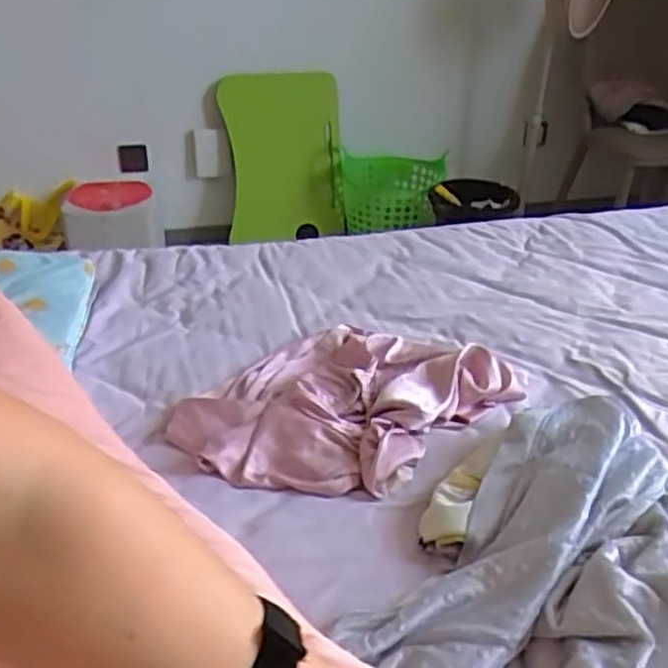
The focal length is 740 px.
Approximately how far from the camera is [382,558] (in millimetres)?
710

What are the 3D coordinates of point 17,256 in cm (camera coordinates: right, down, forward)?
(-43.2, -10.6, 100.6)

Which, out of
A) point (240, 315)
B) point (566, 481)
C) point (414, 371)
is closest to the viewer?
point (566, 481)

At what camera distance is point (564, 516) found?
0.67m

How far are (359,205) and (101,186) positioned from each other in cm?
74.5

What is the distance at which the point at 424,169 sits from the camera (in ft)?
7.60

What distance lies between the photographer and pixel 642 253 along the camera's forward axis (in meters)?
1.34

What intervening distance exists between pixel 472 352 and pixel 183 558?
2.319 feet

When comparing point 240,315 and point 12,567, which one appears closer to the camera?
point 12,567

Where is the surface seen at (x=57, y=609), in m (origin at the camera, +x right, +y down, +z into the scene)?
(-0.101, 0.100, 0.271)

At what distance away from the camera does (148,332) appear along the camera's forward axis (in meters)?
1.02

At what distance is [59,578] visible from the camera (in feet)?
0.88

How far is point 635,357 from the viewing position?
1.05 meters

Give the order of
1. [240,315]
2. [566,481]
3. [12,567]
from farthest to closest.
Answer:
[240,315], [566,481], [12,567]

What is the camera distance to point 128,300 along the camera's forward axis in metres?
1.07

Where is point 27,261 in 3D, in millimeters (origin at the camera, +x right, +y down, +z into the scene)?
(-421, -100, 1012)

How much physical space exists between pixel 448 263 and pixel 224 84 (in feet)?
3.19

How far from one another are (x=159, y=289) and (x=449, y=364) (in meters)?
0.46

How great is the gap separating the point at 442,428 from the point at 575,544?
256 mm

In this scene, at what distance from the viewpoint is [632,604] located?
23.59 inches

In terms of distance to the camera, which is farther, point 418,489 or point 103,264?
point 103,264

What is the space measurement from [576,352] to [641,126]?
5.536 ft

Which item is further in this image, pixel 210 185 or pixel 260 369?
pixel 210 185
